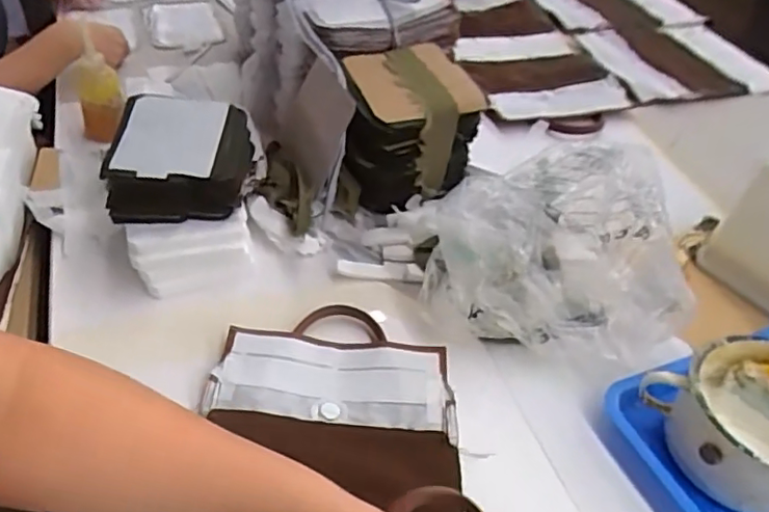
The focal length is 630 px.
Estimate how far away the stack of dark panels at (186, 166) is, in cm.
72.7
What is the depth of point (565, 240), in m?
0.630
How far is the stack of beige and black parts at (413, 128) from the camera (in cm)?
78.6
